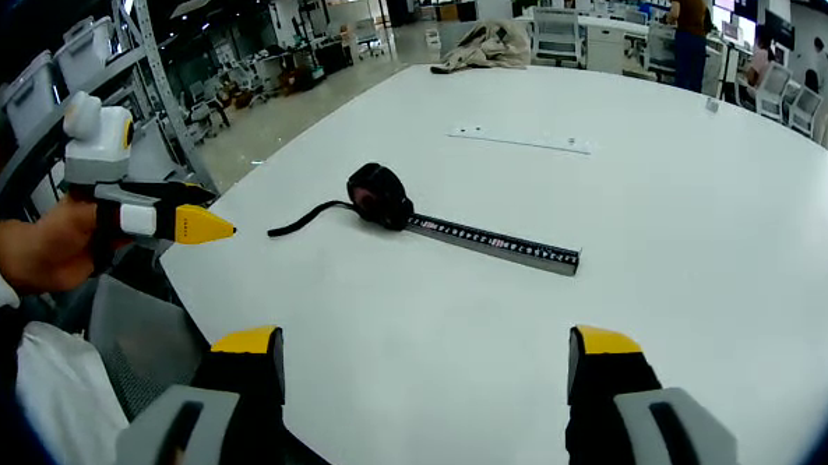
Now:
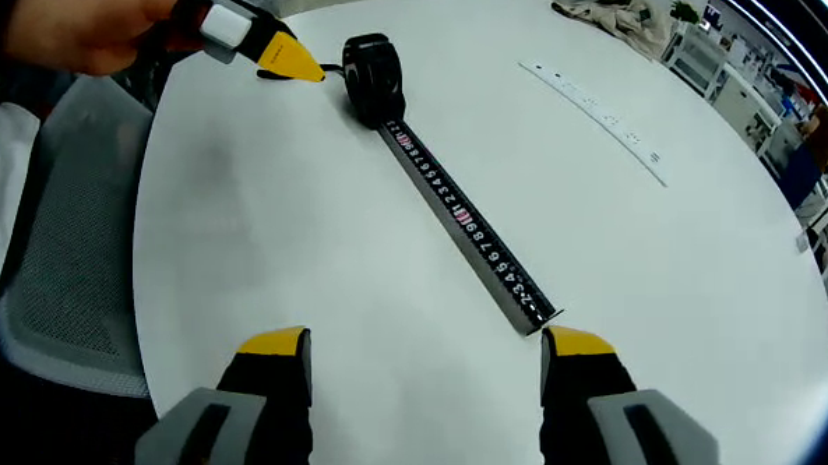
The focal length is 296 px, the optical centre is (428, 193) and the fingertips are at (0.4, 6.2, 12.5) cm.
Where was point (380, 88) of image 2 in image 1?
[396, 198]
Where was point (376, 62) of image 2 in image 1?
[386, 182]
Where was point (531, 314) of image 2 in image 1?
[569, 262]
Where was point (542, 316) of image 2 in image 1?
[574, 258]
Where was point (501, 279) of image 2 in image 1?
[542, 257]
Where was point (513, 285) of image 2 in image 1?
[549, 256]
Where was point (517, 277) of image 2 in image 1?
[547, 251]
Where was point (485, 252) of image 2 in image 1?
[523, 251]
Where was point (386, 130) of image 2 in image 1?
[411, 225]
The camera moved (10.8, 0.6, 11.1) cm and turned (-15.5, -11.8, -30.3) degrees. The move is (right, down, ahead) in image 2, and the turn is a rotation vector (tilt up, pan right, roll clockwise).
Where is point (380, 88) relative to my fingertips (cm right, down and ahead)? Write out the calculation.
Same point in image 1: (396, 198)
Lens distortion: small
Corrected for the turn = (396, 198) rotated by (15.5, 11.8, 30.3) degrees = (478, 118)
Parallax in x = 478 - 380 = 98 px
Pixels from centre = 478 - 428 = 50 px
Depth = (focal length * move right - pixels from centre * move ahead) / parallax = (296 * 10.8 - 50 * 11.1) / 98 = (3196.8 - 555) / 98 = 2641.8 / 98 = 27.0 cm
Right of the camera ≈ -4.6 cm
Down from the camera ≈ -10.0 cm
From the fingertips = (right, down, depth) - fingertips = (-4.6, -10.0, 27.0) - (0.4, 6.2, 12.5) = (-5.0, -16.2, 14.5) cm
Is that point where the fingertips would close? no
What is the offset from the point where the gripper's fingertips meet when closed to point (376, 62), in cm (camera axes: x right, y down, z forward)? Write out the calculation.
Same point in image 1: (386, 182)
Lens distortion: small
Corrected for the turn = (386, 182) rotated by (15.5, 11.8, 30.3) degrees = (478, 98)
Parallax in x = 478 - 376 = 102 px
Pixels from centre = 478 - 428 = 50 px
Depth = (focal length * move right - pixels from centre * move ahead) / parallax = (296 * 10.8 - 50 * 11.1) / 102 = (3196.8 - 555) / 102 = 2641.8 / 102 = 25.9 cm
Right of the camera ≈ -4.9 cm
Down from the camera ≈ -12.5 cm
From the fingertips = (right, down, depth) - fingertips = (-4.9, -12.5, 25.9) - (0.4, 6.2, 12.5) = (-5.3, -18.7, 13.4) cm
Is that point where the fingertips would close? no
